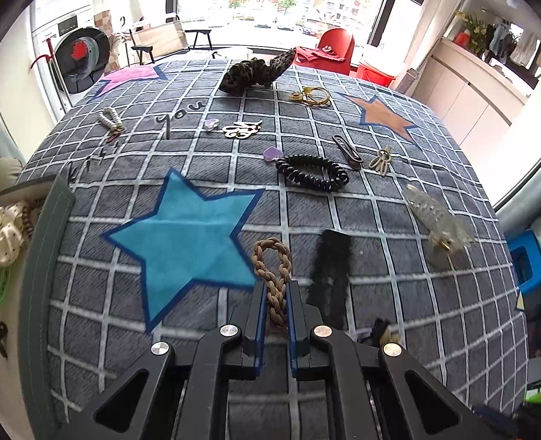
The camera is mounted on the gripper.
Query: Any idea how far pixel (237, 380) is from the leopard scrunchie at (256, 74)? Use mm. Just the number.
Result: 329
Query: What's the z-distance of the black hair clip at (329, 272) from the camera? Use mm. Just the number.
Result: 152
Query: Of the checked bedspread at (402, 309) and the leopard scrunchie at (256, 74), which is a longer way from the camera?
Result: leopard scrunchie
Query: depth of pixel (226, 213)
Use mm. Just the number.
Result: 169
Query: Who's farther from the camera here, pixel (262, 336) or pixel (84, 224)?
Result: pixel (84, 224)
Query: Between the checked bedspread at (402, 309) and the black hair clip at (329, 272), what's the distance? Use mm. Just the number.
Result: 68
